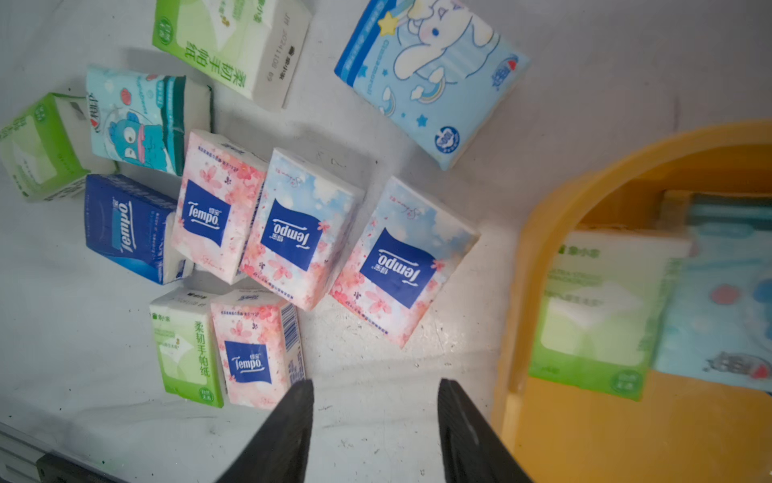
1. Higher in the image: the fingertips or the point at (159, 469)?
the fingertips
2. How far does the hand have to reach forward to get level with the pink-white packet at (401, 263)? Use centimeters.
5.7
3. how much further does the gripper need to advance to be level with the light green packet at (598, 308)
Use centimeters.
3.0
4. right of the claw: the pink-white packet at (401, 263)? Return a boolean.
true
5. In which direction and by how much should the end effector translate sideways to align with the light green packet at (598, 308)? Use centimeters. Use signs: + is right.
+9.5
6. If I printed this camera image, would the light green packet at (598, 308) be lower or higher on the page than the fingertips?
higher
